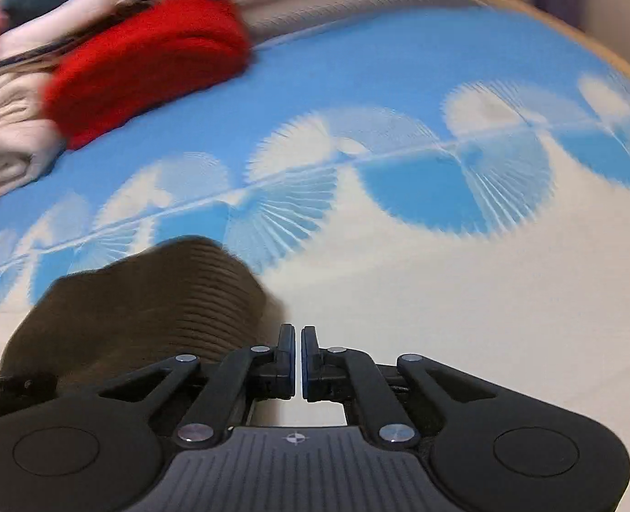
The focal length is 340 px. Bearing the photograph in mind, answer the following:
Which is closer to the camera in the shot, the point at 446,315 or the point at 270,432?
the point at 270,432

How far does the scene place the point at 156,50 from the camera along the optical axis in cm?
62.0

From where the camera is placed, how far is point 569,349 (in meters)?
0.23

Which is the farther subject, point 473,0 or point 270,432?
point 473,0

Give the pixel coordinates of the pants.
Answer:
(140, 298)

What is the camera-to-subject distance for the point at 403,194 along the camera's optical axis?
15.03 inches

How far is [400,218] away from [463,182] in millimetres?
95

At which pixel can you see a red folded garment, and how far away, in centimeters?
[149,65], 65.2 centimeters

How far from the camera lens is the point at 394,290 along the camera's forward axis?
12.19 inches

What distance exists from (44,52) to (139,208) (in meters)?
0.70

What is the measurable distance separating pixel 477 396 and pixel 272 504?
0.184 ft

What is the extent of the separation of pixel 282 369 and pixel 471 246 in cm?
27.9

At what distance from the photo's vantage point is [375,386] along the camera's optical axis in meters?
0.08

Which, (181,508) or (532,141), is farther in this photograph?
(532,141)

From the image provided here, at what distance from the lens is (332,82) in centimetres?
61.4

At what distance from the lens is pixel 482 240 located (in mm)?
317

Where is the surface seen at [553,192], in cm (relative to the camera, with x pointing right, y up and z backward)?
(28.2, 7.5, -32.8)

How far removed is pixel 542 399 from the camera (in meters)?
0.21

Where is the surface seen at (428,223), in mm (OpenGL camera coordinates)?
(119, 34, -346)
